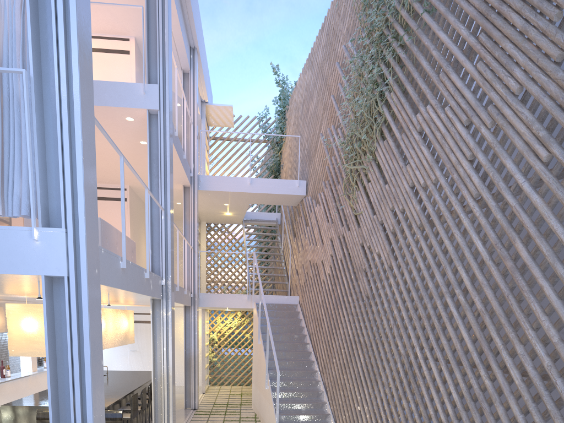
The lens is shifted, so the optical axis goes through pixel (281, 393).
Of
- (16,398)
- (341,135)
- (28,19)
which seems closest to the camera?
(28,19)

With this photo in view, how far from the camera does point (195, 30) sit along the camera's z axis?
456 cm

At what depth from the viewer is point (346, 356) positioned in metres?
3.90

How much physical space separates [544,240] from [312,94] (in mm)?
4558

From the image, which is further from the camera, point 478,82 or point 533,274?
point 478,82

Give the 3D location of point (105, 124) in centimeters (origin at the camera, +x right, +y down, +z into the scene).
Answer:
(-137, -209, 352)

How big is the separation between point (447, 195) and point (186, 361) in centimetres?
378

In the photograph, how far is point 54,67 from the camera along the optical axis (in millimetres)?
1521

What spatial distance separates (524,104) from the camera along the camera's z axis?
72.8 inches

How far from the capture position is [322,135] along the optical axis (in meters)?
4.57

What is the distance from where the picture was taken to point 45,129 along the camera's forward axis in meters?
1.61

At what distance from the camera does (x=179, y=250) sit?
701 cm

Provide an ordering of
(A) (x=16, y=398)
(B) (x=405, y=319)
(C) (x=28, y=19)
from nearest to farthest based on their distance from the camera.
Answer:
(C) (x=28, y=19)
(B) (x=405, y=319)
(A) (x=16, y=398)

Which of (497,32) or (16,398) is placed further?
(16,398)

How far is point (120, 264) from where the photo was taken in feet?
7.58

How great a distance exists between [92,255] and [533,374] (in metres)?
1.71

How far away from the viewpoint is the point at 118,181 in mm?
4996

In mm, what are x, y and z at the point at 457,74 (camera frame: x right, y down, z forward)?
(864, -1570, 2225)

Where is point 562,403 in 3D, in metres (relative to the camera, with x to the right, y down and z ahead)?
(1.02, 0.04, 1.65)

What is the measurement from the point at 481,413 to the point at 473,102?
1.42 m

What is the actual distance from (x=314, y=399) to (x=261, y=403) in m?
0.73

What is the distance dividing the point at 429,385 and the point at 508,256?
2.64ft

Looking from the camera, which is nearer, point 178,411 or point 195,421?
point 195,421
